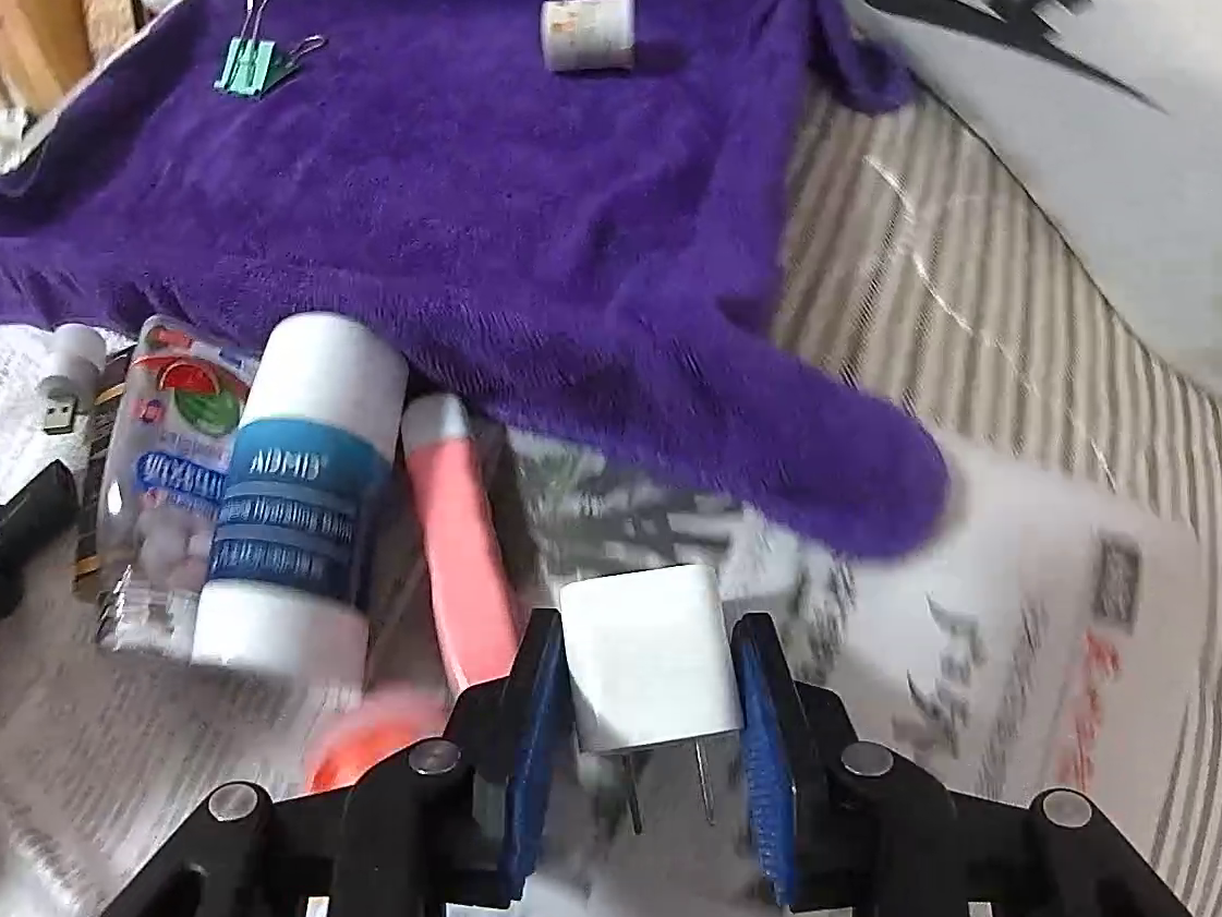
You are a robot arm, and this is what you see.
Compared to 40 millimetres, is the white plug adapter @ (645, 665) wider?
no
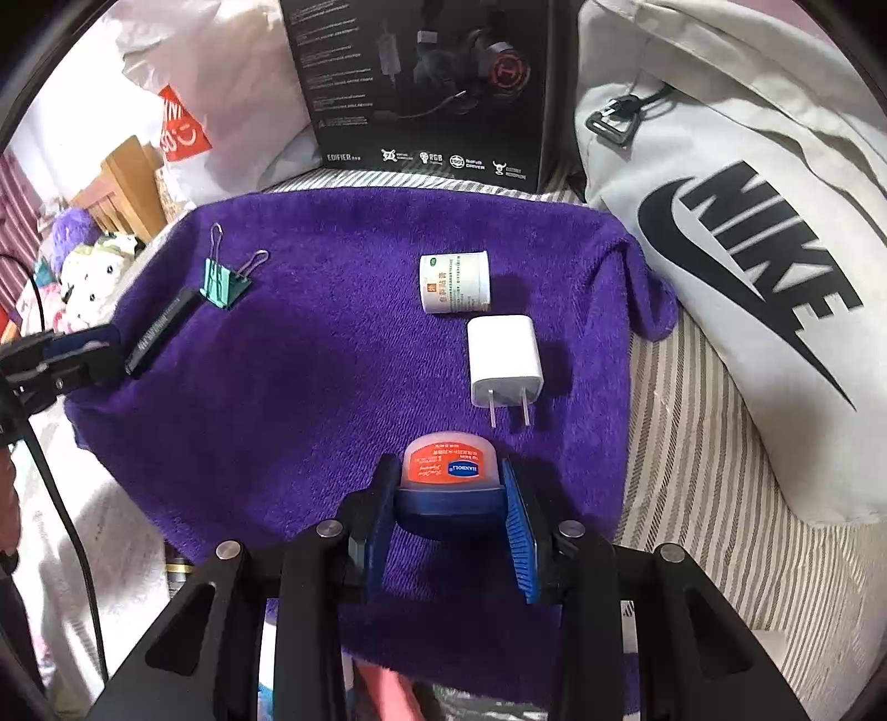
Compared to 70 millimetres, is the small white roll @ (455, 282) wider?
no
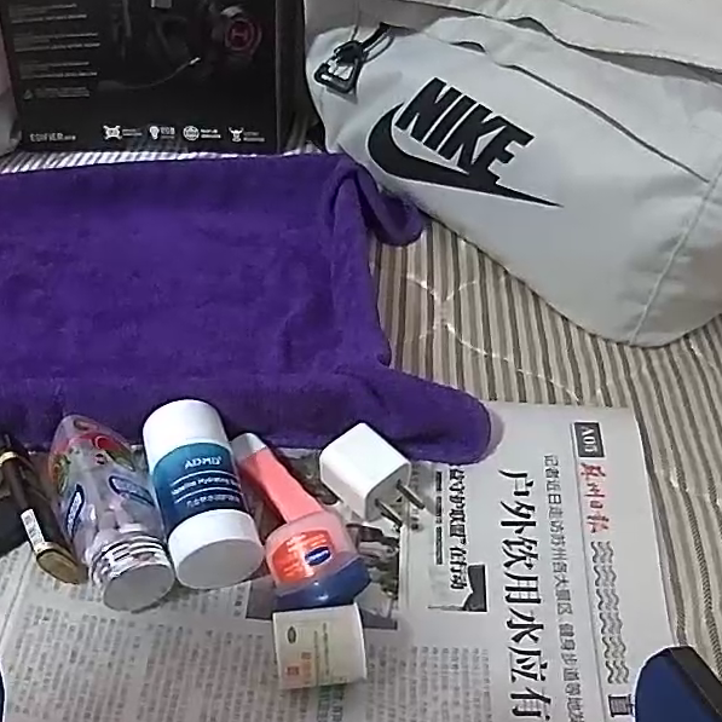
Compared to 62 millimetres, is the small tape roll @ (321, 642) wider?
no
